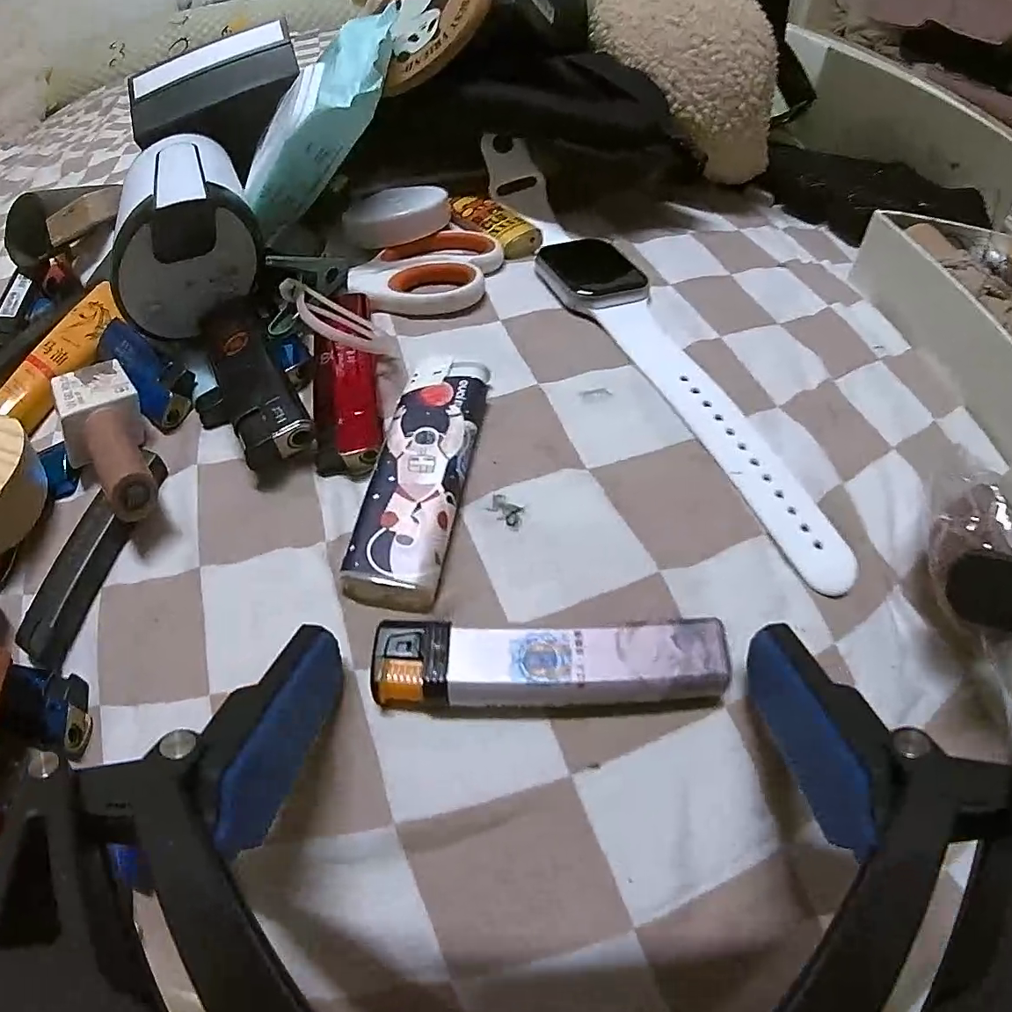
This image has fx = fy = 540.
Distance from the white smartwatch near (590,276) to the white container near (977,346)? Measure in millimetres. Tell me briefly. About 183 millimetres apart.
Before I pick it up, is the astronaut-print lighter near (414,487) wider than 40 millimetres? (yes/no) no
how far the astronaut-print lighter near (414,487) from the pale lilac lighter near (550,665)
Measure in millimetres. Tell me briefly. Close to 58 millimetres.
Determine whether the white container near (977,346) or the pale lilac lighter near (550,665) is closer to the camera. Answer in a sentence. The pale lilac lighter is the nearer one.
